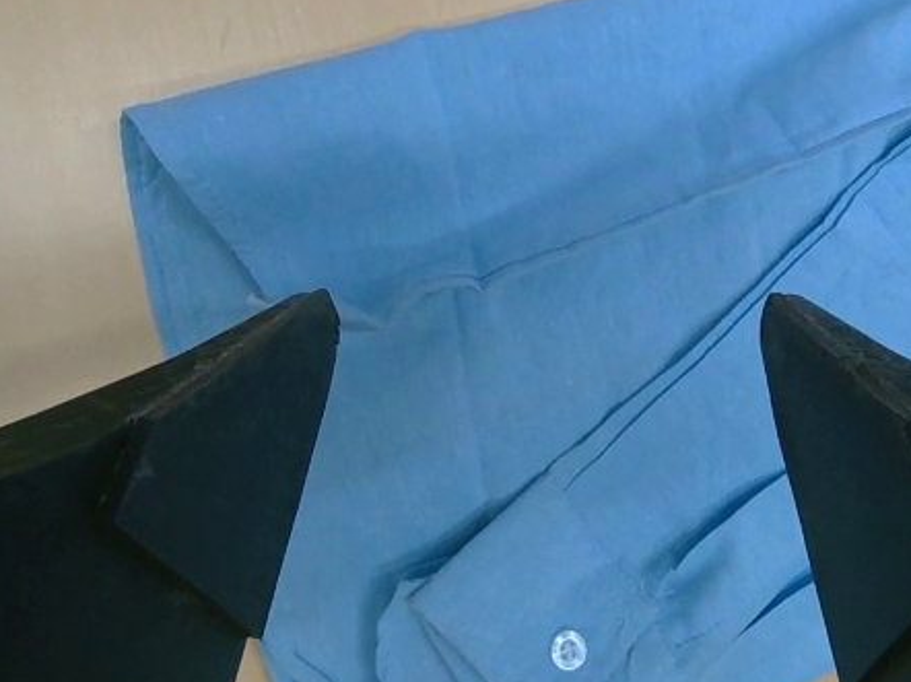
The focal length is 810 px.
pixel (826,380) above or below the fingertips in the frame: below
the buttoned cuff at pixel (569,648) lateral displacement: 0.003m to the right
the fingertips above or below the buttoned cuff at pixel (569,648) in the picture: above
